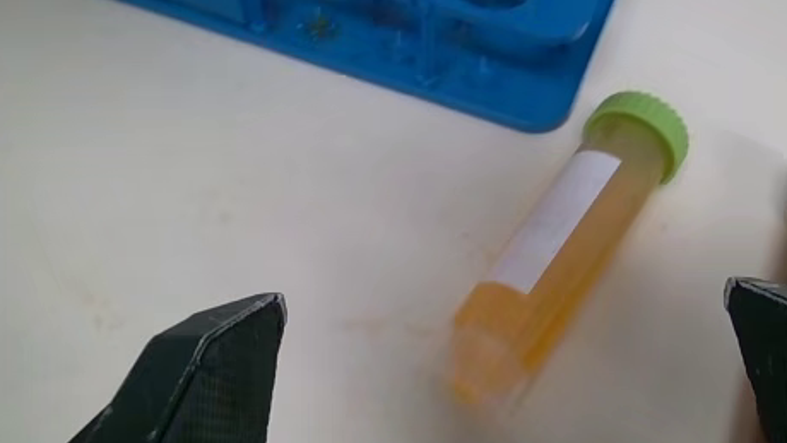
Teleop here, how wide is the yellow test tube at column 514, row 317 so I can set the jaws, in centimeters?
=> roughly 2.7 cm
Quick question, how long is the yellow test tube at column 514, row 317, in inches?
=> 4.6 in.
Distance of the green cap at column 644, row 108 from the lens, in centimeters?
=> Its depth is about 22.1 cm.
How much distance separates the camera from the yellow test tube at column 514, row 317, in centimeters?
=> Its depth is about 18.5 cm.
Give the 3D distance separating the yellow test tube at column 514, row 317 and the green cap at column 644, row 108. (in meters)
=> Just about 0.088 m.
